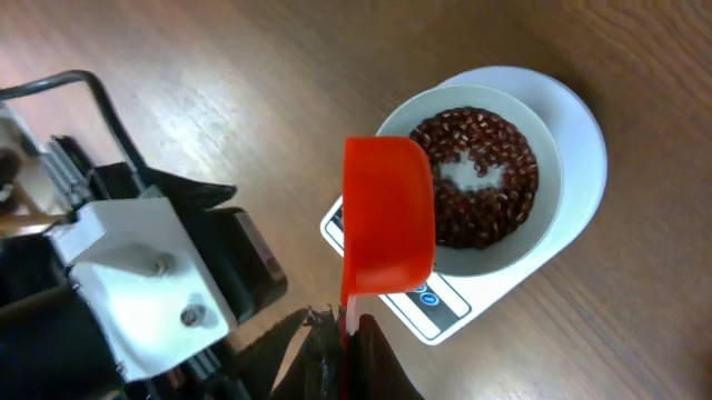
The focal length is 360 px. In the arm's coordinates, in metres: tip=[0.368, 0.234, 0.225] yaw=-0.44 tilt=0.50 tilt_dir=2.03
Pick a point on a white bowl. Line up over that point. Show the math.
White bowl: at (468, 261)
Where the gripper would land: (454, 218)
Error right in the picture: about 0.014 m
Error up in the picture: about -0.025 m
Picture right, in the arm's axes = (cos(yaw), sin(yaw)) = (cos(-0.44), sin(-0.44)) = (0.905, -0.426)
Picture up, in the arm's axes = (-sin(yaw), cos(yaw)) = (0.426, 0.905)
Move = error right * picture right + error up * picture up = 0.014 * (0.905, -0.426) + (-0.025) * (0.426, 0.905) = (0.002, -0.029) m
Target = tip + move = (0.368, 0.234) + (0.002, -0.029) = (0.370, 0.205) m
Distance to move = sqrt(0.002^2 + (-0.029)^2) = 0.029 m
Lined up before moving (within 0.02 m)? 0.029 >= 0.02, so no
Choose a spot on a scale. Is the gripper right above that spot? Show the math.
Scale: at (436, 309)
Where the gripper would land: (454, 218)
Error right in the picture: about -0.015 m
Error up in the picture: about -0.086 m
Picture right, in the arm's axes = (cos(yaw), sin(yaw)) = (cos(-0.44), sin(-0.44)) = (0.905, -0.426)
Picture up, in the arm's axes = (-sin(yaw), cos(yaw)) = (0.426, 0.905)
Move = error right * picture right + error up * picture up = -0.015 * (0.905, -0.426) + (-0.086) * (0.426, 0.905) = (-0.050, -0.071) m
Target = tip + move = (0.368, 0.234) + (-0.050, -0.071) = (0.318, 0.163) m
Distance to move = sqrt((-0.050)^2 + (-0.071)^2) = 0.087 m
Lined up (within 0.02 m)? 0.087 >= 0.02, so no
